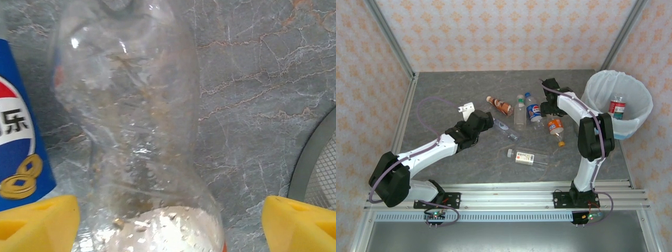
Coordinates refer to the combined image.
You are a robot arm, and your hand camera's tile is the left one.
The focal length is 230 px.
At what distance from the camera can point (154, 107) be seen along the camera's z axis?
149mm

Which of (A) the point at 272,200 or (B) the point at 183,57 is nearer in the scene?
(A) the point at 272,200

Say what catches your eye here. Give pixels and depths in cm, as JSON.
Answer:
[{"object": "meshed grey disc", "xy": [334, 168], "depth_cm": 14.9}]

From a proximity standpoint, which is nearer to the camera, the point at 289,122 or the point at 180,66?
the point at 180,66

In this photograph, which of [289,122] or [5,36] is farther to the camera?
[289,122]

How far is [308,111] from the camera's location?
0.183 m

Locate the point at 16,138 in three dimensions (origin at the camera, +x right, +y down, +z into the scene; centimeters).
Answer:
(-6.8, 0.6, 10.4)

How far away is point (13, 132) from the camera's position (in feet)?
0.338

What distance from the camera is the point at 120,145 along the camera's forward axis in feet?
0.473

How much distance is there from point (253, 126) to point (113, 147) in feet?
0.341

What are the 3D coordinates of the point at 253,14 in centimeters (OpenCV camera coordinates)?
(6.2, -8.0, 16.2)

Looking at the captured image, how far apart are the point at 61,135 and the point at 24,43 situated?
59mm

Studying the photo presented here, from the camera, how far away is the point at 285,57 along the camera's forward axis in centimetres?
17.2

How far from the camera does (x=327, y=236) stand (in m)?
0.062

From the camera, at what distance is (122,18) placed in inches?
5.77

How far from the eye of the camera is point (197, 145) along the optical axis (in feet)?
0.551

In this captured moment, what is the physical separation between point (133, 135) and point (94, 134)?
2.5cm

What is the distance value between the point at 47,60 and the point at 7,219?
0.100 metres
